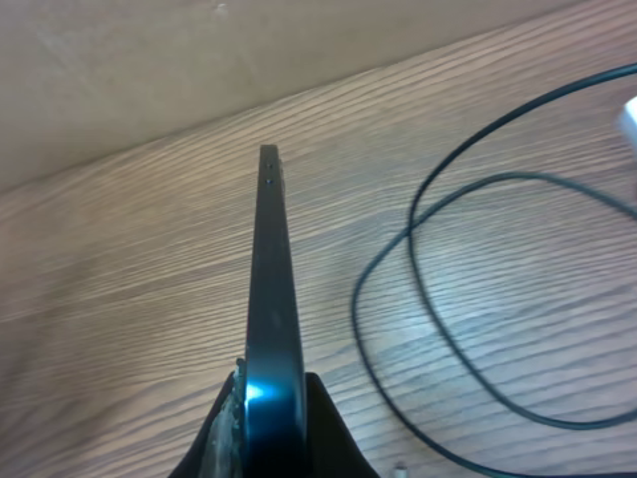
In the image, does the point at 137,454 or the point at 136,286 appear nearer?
the point at 137,454

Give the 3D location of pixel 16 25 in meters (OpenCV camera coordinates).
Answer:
(-0.234, -0.165, 0.314)

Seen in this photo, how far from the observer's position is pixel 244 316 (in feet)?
1.196

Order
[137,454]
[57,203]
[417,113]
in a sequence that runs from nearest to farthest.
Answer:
1. [137,454]
2. [417,113]
3. [57,203]

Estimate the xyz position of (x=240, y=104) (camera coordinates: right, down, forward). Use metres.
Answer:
(-0.080, -0.138, 0.436)

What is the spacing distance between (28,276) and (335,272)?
32.6 centimetres

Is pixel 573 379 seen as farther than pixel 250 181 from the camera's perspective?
No

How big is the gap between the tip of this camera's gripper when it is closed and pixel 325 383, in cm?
24.9

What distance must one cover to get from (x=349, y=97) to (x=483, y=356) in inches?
10.16

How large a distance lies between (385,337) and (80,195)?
35.5 cm

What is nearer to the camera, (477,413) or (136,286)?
(477,413)

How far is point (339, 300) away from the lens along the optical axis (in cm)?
35.2

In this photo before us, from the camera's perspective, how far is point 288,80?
1.377 feet

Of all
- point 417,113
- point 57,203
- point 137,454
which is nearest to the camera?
point 137,454

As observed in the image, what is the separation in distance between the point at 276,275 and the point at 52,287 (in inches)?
16.47

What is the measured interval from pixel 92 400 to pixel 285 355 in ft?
1.219

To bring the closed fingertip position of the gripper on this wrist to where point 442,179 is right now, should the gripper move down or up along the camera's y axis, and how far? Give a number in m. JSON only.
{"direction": "up", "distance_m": 0.084}

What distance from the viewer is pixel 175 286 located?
0.388 m

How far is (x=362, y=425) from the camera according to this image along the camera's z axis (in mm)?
316

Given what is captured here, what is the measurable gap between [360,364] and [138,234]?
24.9 centimetres

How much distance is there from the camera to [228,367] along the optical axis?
35.2 centimetres

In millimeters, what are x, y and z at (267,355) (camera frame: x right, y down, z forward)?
(-9, 20, 75)

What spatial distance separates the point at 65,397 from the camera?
0.374m

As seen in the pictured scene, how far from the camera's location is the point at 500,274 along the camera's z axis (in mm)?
332

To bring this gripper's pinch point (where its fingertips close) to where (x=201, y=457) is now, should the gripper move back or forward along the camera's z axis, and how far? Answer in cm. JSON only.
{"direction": "back", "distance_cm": 3.4}

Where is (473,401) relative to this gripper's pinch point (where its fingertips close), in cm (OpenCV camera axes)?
(11.4, 7.8, 21.2)

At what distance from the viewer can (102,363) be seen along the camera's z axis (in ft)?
1.239
